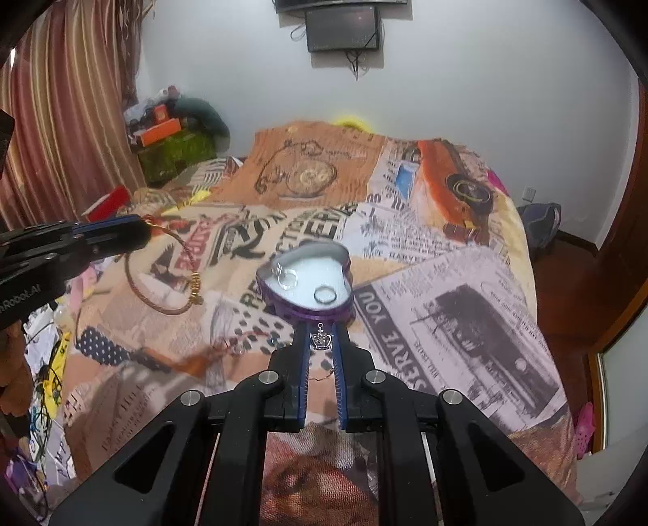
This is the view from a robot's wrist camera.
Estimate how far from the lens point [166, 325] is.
Approximately 230 mm.
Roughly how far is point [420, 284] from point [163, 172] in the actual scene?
That's roughly 1761 mm.
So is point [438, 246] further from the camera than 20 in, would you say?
no
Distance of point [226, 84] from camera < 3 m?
yes
